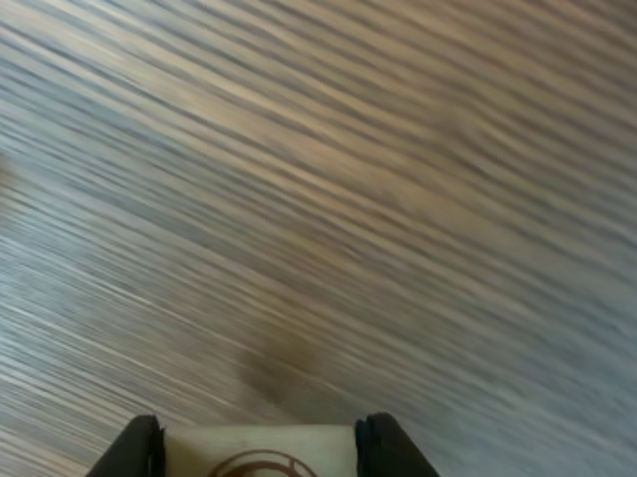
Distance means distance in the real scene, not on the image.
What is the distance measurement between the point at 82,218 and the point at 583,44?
0.313 feet

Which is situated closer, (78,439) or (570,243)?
(570,243)

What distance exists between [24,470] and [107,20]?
0.354 feet

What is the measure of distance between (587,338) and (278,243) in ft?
0.204

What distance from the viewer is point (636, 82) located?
0.333ft

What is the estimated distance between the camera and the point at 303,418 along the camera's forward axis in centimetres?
12.7

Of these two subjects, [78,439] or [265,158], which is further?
[78,439]

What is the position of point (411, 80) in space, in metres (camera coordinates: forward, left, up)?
(0.103, -0.016, 0.027)

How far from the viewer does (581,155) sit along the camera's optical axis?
106 mm

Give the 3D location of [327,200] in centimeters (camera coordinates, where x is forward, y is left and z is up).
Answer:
(11.1, -0.1, 0.7)

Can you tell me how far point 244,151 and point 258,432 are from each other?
51mm

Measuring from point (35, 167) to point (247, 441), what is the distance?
0.226 ft

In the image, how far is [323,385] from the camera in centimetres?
12.4

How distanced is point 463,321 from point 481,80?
0.046 metres

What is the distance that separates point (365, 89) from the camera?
0.104 metres

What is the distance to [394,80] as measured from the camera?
10.3 cm

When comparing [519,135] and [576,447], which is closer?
[519,135]

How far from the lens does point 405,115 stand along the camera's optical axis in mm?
105

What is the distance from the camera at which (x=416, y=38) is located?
0.101 m

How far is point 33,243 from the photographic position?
117 millimetres

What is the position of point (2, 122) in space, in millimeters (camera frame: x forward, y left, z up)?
(108, 61, 22)
